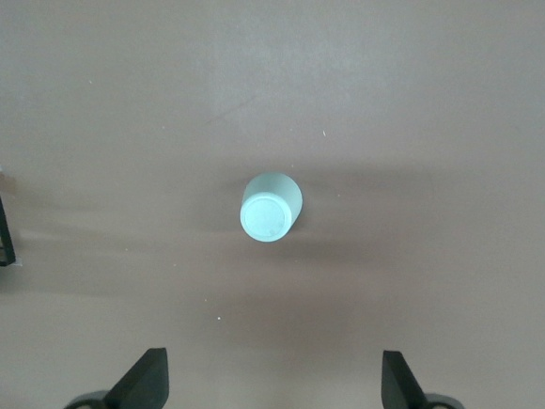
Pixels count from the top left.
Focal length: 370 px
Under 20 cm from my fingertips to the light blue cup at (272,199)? nope
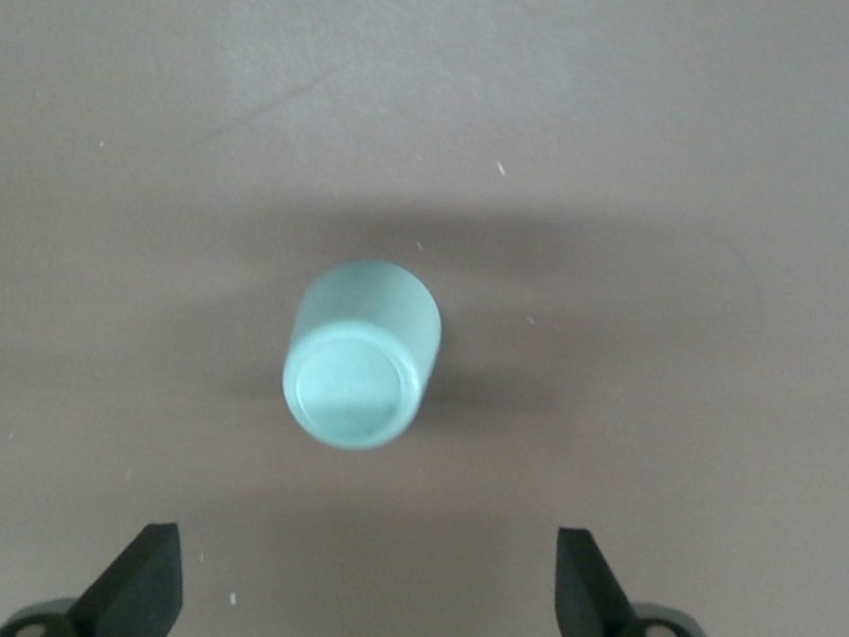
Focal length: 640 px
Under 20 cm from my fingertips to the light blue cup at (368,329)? yep
